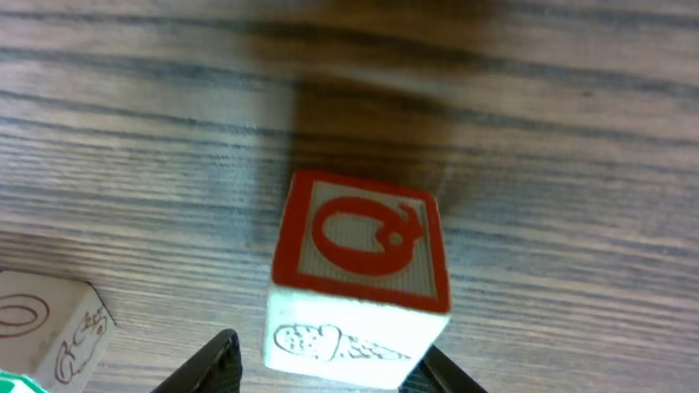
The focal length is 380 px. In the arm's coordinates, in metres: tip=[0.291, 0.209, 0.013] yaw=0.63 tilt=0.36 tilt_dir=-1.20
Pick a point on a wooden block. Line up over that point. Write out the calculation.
Wooden block: pixel (359, 307)
Going straight down, the gripper lands at: (323, 288)
Error right in the image ~ 0.008 m
Error up in the image ~ 0.036 m, ignoring height (the point only appears below the landing spot because of the viewpoint)
Image right, in the arm's axes = (cos(yaw), sin(yaw)) = (cos(0.63), sin(0.63)) = (0.808, 0.589)
Image up, in the arm's axes = (-sin(yaw), cos(yaw)) = (-0.589, 0.808)
Move = error right * image right + error up * image up = 0.008 * (0.808, 0.589) + 0.036 * (-0.589, 0.808) = (-0.015, 0.034) m
New position = tip + move = (0.291, 0.209) + (-0.015, 0.034) = (0.276, 0.243) m
Length of the move = sqrt((-0.015)**2 + 0.034**2) = 0.037 m
Lined up before moving (within 0.02 m)? 0.037 >= 0.02, so no
